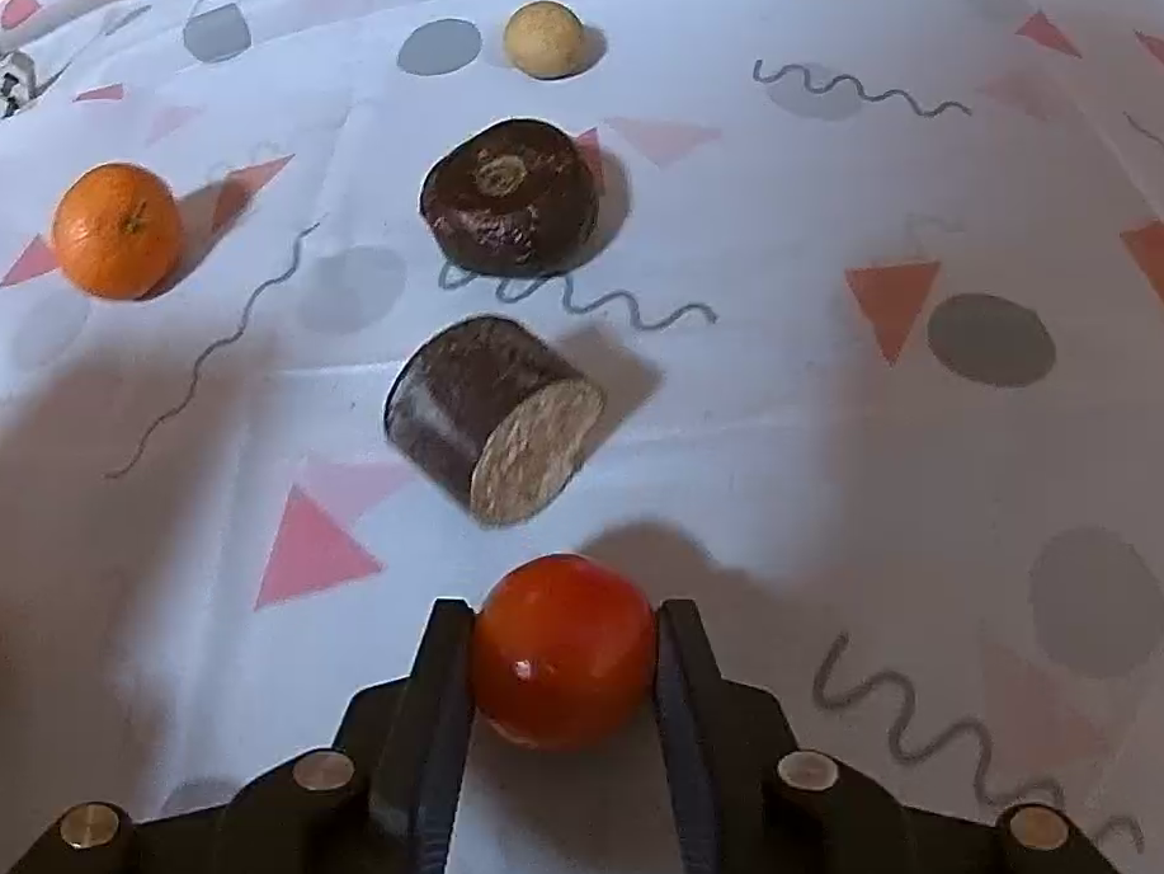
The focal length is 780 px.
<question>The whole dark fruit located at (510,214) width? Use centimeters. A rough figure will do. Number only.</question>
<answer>4</answer>
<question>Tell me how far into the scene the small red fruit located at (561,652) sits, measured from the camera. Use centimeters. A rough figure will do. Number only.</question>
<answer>11</answer>
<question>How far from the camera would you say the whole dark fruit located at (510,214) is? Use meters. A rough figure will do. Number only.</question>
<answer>0.17</answer>
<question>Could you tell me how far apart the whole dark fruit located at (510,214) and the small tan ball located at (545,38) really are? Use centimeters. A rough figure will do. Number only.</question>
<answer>9</answer>
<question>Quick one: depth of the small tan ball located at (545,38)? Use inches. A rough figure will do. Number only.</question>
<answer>9</answer>
